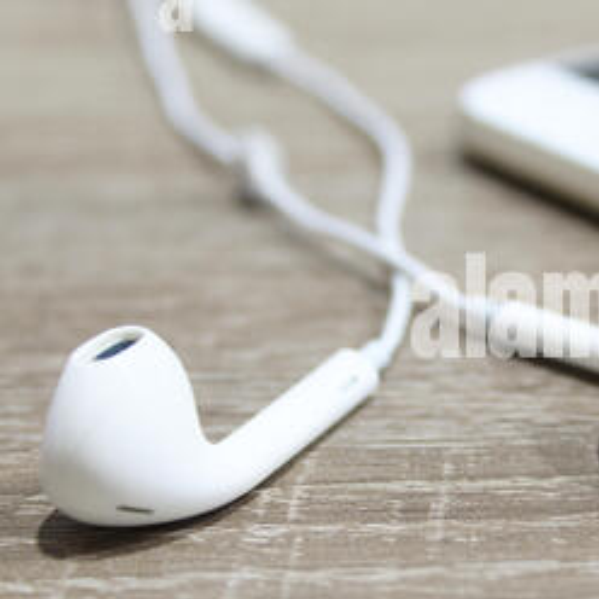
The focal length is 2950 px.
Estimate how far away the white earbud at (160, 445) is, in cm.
27.3
